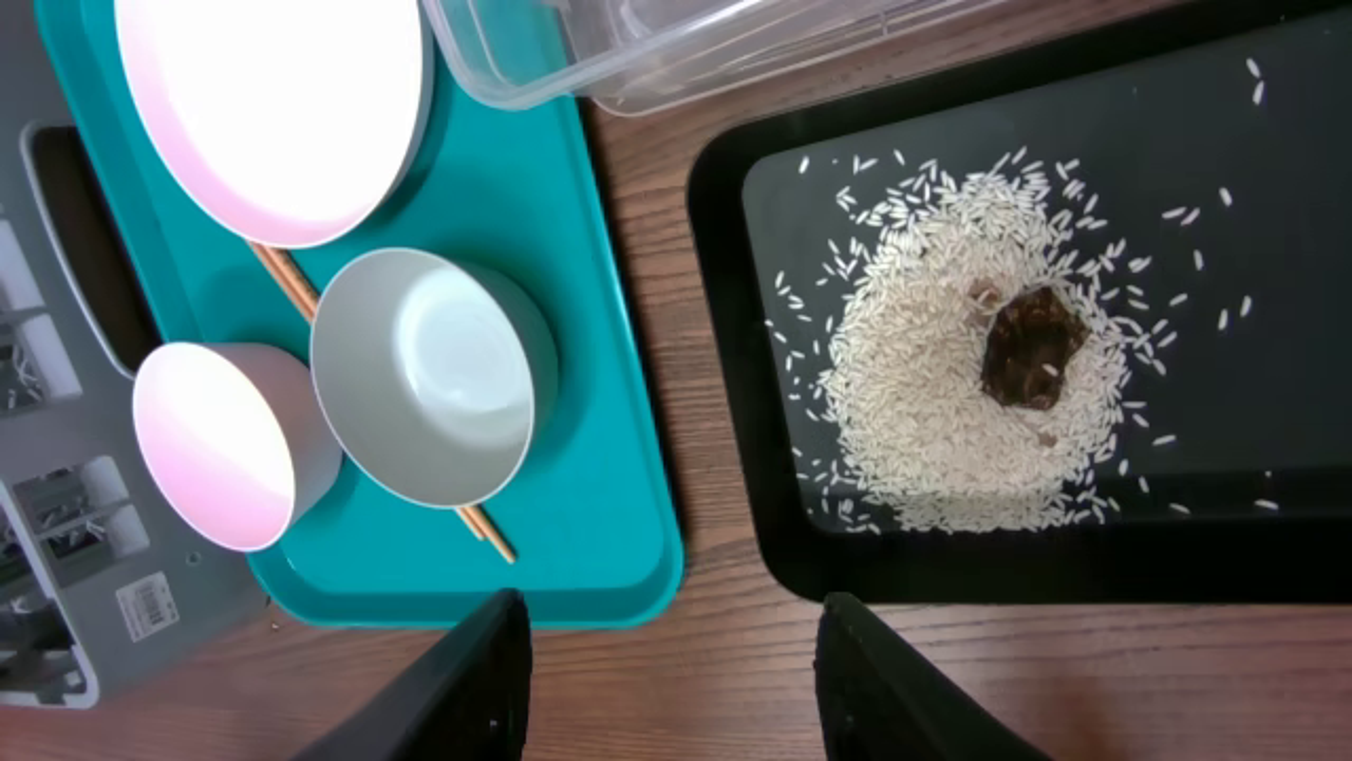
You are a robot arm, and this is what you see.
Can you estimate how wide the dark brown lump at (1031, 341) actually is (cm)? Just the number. 2.8
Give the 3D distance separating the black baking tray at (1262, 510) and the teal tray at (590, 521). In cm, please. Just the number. 27.7
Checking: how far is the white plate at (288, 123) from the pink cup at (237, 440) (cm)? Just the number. 18.4
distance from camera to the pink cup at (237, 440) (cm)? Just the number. 39.7
